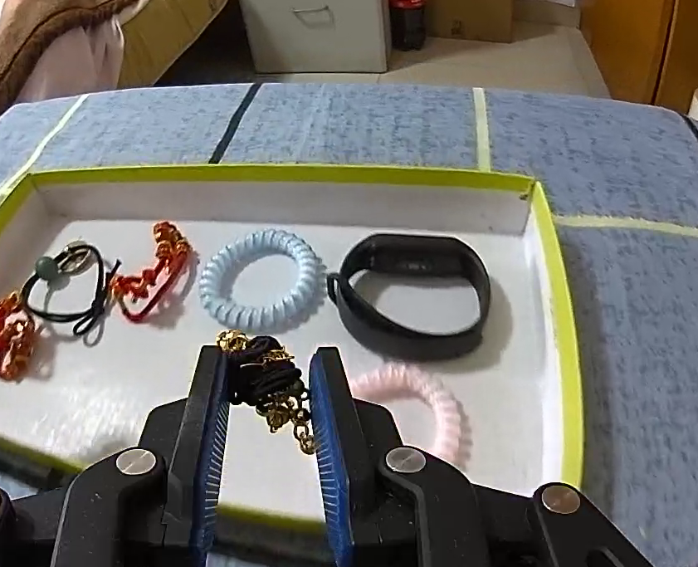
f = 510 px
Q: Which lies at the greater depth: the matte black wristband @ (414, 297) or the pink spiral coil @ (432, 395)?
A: the matte black wristband
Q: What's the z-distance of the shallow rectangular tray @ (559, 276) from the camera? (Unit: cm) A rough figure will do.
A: approximately 18cm
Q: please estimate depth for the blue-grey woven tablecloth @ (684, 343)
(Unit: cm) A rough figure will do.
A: approximately 19cm
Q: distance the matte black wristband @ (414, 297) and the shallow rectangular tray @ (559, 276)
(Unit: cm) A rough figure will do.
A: approximately 6cm
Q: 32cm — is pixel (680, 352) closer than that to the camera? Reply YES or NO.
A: YES
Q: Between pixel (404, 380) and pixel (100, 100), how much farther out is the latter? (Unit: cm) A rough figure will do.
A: approximately 17cm
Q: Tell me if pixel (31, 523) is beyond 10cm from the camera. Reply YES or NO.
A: NO
